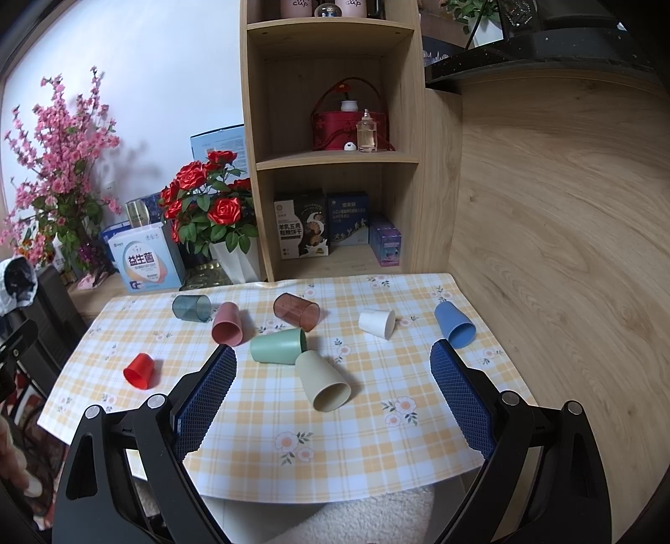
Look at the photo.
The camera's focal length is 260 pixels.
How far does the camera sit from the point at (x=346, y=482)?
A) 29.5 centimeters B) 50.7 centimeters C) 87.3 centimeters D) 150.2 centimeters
A
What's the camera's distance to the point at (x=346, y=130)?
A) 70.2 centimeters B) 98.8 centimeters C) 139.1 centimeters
A
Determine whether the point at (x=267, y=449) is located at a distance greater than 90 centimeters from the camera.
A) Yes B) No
B
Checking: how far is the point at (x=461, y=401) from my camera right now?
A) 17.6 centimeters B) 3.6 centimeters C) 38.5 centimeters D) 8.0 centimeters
D
